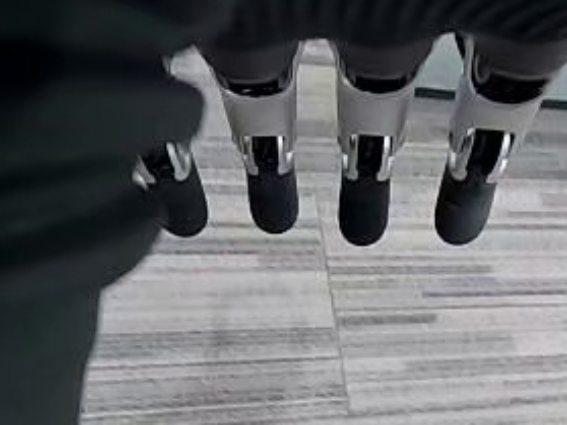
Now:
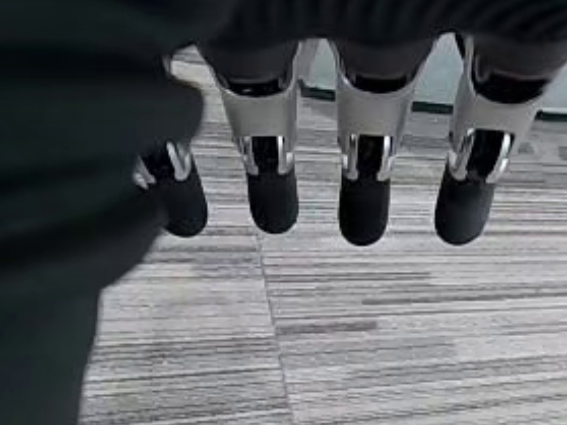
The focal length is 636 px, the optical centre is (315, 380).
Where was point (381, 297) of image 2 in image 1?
[441, 290]
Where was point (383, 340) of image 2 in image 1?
[442, 333]
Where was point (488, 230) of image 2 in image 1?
[554, 224]
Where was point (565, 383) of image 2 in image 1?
out of view
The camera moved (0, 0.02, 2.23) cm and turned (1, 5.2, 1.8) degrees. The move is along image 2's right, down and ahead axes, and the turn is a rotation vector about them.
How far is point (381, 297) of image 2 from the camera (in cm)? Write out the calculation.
Match in image 1: (441, 290)
Lens distortion: small
Without the rotation = (441, 290) rotated by (-1, -5.2, -1.8) degrees = (379, 299)
Shift in x = 379 - 381 = -2 px, too small to triangulate
Estimated depth ≈ 78.2 cm
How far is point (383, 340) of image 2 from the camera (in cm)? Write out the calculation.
Match in image 1: (442, 333)
Lens distortion: small
Without the rotation = (442, 333) rotated by (-1, -5.2, -1.8) degrees = (381, 342)
Shift in x = 381 - 383 = -2 px, too small to triangulate
Estimated depth ≈ 76.0 cm
